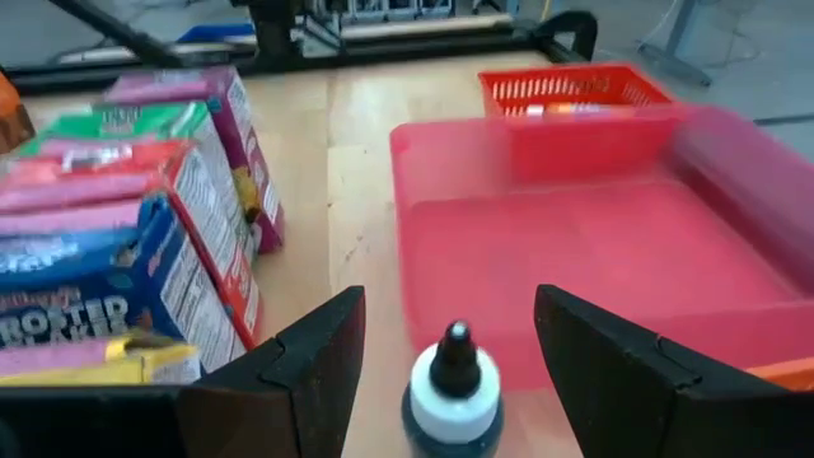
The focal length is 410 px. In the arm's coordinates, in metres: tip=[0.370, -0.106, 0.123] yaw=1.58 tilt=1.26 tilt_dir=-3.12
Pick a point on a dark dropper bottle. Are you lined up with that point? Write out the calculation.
Dark dropper bottle: at (454, 393)
Going straight down, the gripper lands at: (446, 343)
Error right in the picture: about 0.002 m
Error up in the picture: about -0.011 m
Picture right, in the arm's axes = (cos(yaw), sin(yaw)) = (cos(1.58), sin(1.58)) = (-0.009, 1.000)
Picture up, in the arm's axes = (-sin(yaw), cos(yaw)) = (-1.000, -0.009)
Move = error right * picture right + error up * picture up = 0.002 * (-0.009, 1.000) + (-0.011) * (-1.000, -0.009) = (0.011, 0.002) m
Goal = tip + move = (0.370, -0.106) + (0.011, 0.002) = (0.381, -0.104) m
Distance to move = sqrt(0.011^2 + 0.002^2) = 0.011 m
Lined up (within 0.02 m)? 0.011 < 0.02, so yes
